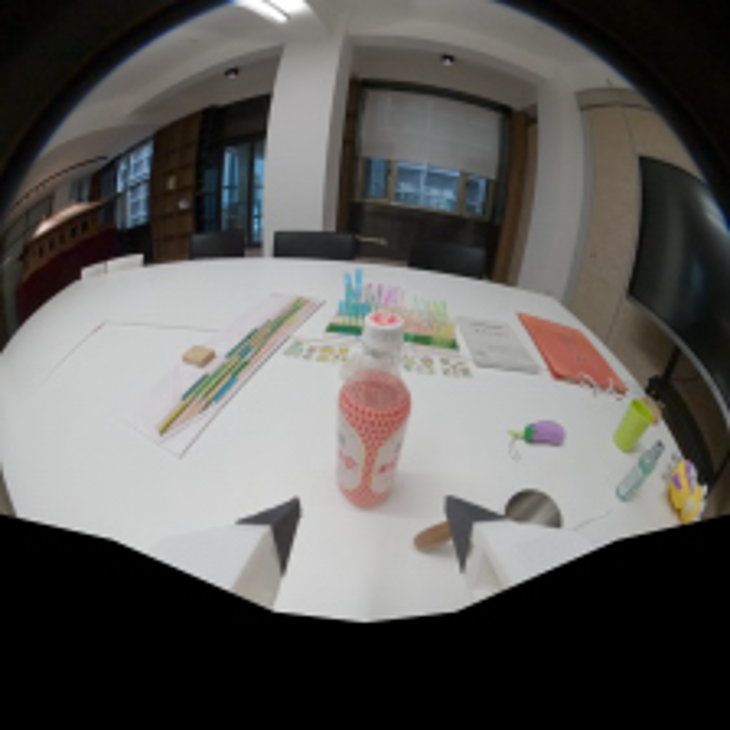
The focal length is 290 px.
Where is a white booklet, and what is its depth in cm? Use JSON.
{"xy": [490, 343], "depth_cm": 64.9}
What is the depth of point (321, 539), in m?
0.27
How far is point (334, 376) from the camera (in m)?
0.52
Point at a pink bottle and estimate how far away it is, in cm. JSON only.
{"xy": [373, 402], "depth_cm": 22.2}
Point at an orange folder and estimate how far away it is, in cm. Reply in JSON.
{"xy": [568, 353], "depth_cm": 65.7}
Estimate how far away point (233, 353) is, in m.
0.54
